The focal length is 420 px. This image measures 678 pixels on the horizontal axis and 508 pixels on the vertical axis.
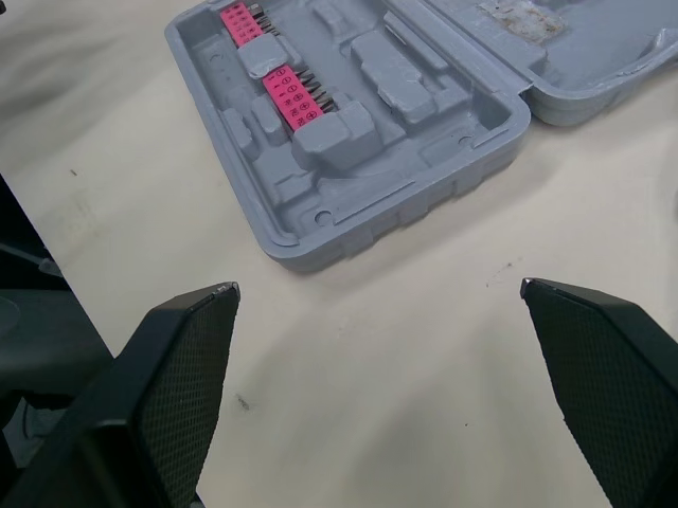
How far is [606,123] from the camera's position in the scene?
6.85 inches

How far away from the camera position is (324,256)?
0.523 ft

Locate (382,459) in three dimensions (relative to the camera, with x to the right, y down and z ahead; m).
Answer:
(0.011, 0.065, 0.132)

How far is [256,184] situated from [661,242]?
15.4 centimetres

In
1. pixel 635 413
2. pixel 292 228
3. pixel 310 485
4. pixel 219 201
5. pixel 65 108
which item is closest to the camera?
pixel 635 413

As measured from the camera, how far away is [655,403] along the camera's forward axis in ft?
0.199

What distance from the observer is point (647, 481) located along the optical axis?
0.206 feet

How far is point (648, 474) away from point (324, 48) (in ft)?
0.746

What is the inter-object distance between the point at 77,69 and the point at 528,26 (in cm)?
28.9

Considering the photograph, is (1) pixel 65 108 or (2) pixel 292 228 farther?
(1) pixel 65 108

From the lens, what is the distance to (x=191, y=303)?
3.11 inches

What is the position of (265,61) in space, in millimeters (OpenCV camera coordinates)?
(-43, -102, 220)

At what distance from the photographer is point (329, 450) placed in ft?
0.444

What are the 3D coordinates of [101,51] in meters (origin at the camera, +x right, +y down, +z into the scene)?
(-0.174, -0.144, 0.293)

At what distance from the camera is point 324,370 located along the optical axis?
14.8 cm

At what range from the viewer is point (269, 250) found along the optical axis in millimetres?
158

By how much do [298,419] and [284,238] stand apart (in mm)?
64

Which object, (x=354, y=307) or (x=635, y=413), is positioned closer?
(x=635, y=413)

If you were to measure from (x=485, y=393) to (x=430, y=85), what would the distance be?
141 millimetres

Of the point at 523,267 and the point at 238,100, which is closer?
the point at 523,267

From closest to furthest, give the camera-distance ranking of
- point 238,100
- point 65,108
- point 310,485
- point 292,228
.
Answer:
point 310,485, point 292,228, point 238,100, point 65,108

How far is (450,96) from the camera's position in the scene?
0.620ft

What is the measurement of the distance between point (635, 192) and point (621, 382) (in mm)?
119
